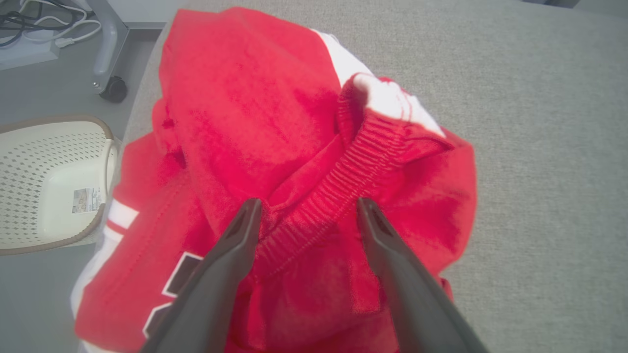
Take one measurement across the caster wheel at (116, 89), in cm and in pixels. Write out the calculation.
Physical span ≈ 6.1 cm
Opposite edges: (109, 101), (122, 80)
Span in the image = √((122 - 109)² + (101 - 80)²) = 25 px
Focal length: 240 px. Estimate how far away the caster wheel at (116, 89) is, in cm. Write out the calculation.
Distance = focal length × physical span / span in the image = 240 × 6.1 / 25 = 58.6 cm
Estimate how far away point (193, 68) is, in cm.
10.4
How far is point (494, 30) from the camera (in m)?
0.223
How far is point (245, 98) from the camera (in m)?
0.105
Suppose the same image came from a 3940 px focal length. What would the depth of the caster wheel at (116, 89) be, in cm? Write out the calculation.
Distance = focal length × physical span / span in the image = 3940 × 6.1 / 25 = 961.4 cm
